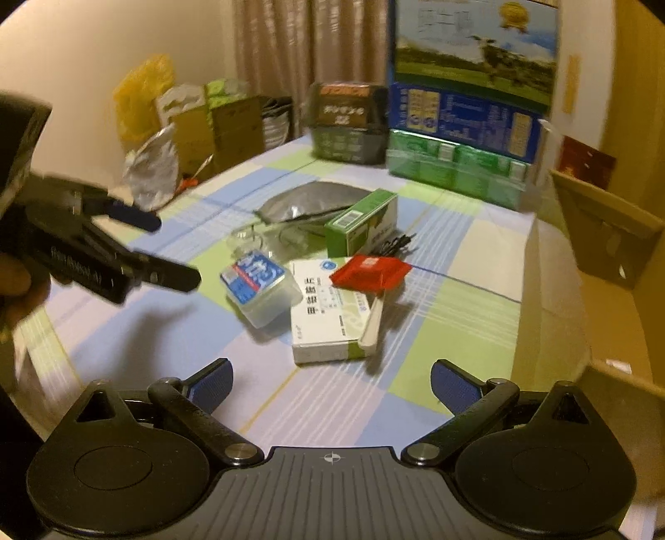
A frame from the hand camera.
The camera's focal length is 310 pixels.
Find the real distance, not the image one, between the red packet seen at <368, 274> and the cardboard box seen at <368, 224>. Report lengths in cm. Roughly is fine.

10

Guess how far the cardboard box seen at <368, 224> is from the lens. Report lengths in cm. Roughly is fine.

36

how long is the red packet seen at <368, 274> actually, not in the image
Report lengths in cm. Roughly is fine.

7

